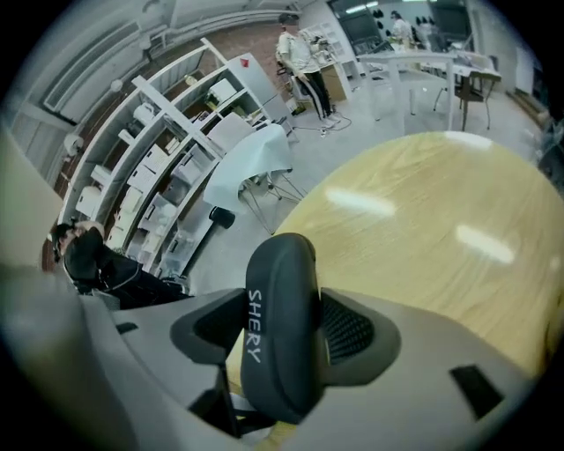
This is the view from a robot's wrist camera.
> Need to know the nearer one: the point at column 281, row 174 or the point at column 264, row 155.
the point at column 264, row 155
> I need the actual distance from the point at column 189, row 130 to the point at column 238, row 254, not the on-screen one. Use millimetres.
roughly 1474mm
> Next, the distance between the point at column 289, row 246 and the point at column 371, row 206. Use millimetres.
roughly 115mm
> The point at column 289, row 246 is how far from the camera (millimetres)?
roughly 98mm
> Quick one: the point at column 371, row 206 nearer the lens than the point at column 189, row 130?
yes
